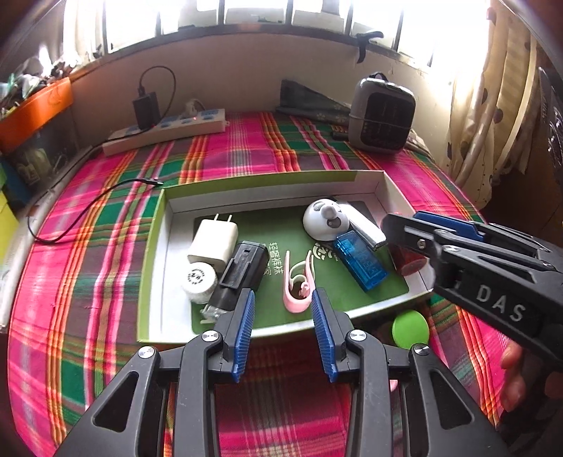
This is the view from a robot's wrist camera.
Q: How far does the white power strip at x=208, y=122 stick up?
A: I'd say 27 millimeters.
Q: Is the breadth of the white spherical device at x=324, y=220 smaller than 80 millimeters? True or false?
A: True
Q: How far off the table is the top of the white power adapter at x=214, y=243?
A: Its top is 23 millimeters up.
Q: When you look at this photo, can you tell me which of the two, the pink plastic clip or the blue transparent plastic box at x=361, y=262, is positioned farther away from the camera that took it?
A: Looks like the blue transparent plastic box.
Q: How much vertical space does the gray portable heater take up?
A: Its top is 127 millimeters up.
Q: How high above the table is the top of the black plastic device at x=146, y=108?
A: Its top is 88 millimeters up.
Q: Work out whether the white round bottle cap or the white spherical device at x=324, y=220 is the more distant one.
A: The farther one is the white spherical device.
